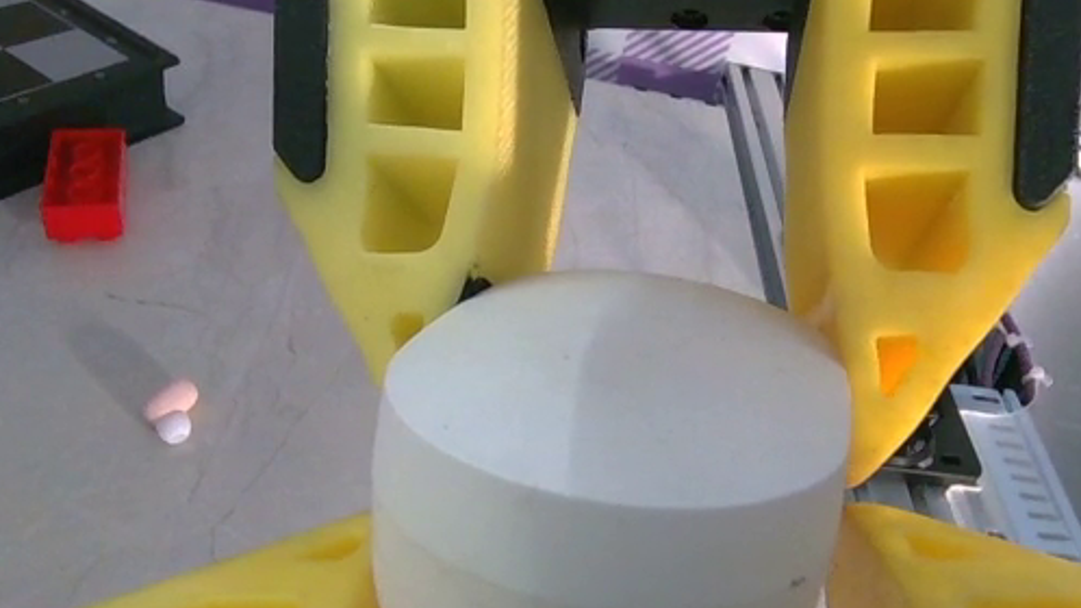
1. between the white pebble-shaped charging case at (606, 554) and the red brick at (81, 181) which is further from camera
It's the red brick.
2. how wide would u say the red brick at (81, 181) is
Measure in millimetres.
It's about 38 millimetres across.
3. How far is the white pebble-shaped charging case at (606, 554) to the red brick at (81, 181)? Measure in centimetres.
~43.8 centimetres
